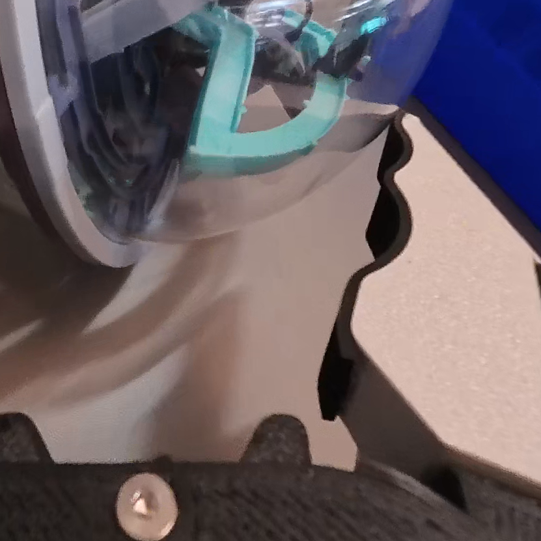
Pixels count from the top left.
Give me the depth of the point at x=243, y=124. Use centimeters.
10 cm
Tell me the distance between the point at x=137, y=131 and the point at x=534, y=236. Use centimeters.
25 cm
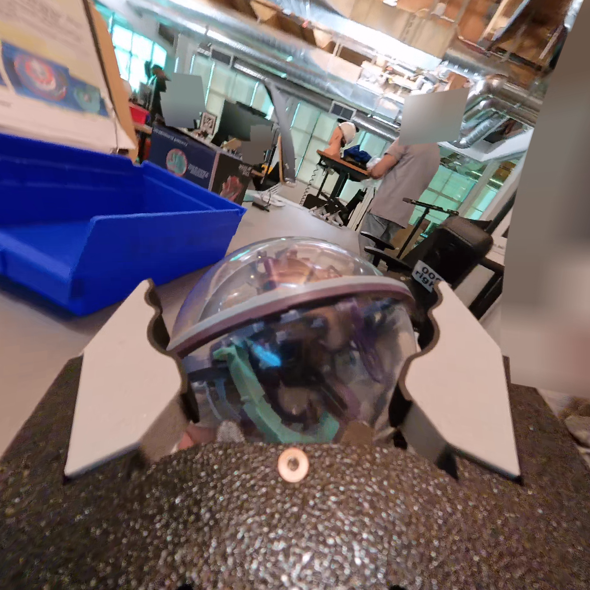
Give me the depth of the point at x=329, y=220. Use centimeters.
182 cm
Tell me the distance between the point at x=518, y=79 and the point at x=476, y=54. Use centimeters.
55 cm
